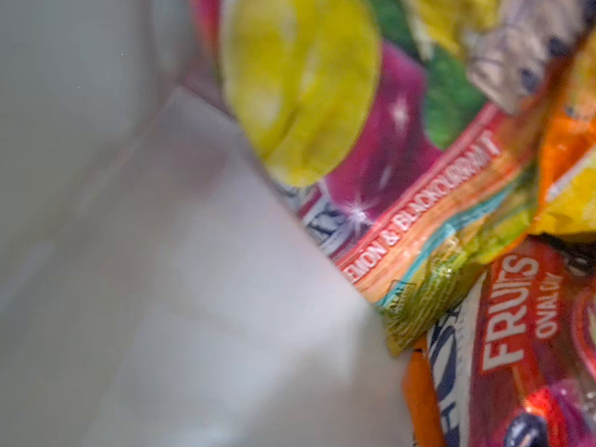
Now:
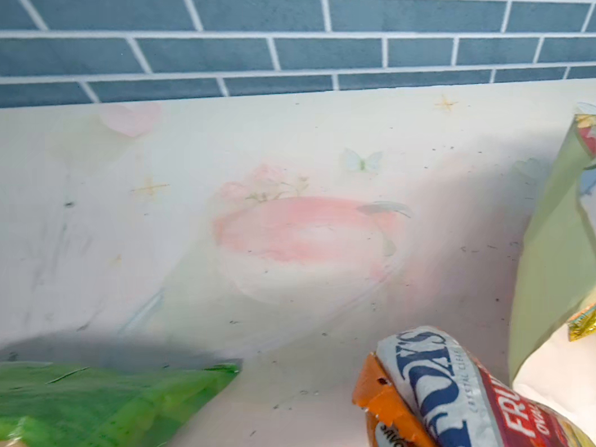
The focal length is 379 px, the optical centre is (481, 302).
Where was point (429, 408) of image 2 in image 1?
moved
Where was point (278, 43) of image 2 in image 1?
out of view
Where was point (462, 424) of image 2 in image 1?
moved
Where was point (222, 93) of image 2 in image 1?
out of view
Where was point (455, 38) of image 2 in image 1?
out of view
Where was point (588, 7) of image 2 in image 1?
out of view
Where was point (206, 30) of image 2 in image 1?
out of view
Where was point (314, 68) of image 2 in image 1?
out of view
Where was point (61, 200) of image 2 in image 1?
out of view
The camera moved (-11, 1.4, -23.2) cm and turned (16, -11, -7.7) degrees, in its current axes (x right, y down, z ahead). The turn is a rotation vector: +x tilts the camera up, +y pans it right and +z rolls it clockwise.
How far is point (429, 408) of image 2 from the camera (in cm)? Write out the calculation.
Same point in image 1: it moved, so can't triangulate
Estimated depth ≈ 9.7 cm
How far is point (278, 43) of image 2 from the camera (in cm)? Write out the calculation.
Same point in image 1: out of view, so can't triangulate
Estimated depth ≈ 40.8 cm
